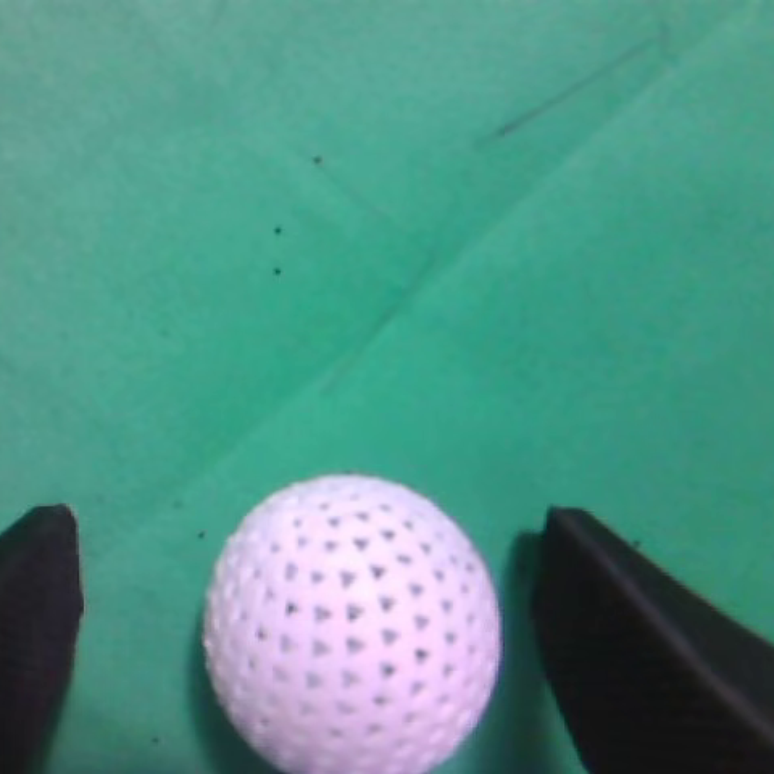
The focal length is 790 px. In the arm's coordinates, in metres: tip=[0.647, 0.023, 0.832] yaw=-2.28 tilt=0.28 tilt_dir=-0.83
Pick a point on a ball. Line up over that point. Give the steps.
Ball: pixel (350, 636)
Where the gripper would land: (313, 569)
Offset right in the picture ≈ 0.002 m
Offset up in the picture ≈ 0.002 m
Picture right, in the arm's axes = (cos(yaw), sin(yaw)) = (cos(-2.28), sin(-2.28)) = (-0.651, -0.759)
Picture up, in the arm's axes = (-sin(yaw), cos(yaw)) = (0.759, -0.651)
Move = offset right × picture right + offset up × picture up = 0.002 × (-0.651, -0.759) + 0.002 × (0.759, -0.651) = (0.000, -0.003) m
Goal = tip + move = (0.647, 0.023) + (0.000, -0.003) = (0.647, 0.020) m
Length of the move = √(0.000² + (-0.003)²) = 0.003 m
Lined up already (within 0.02 m)? 0.003 < 0.02, so yes
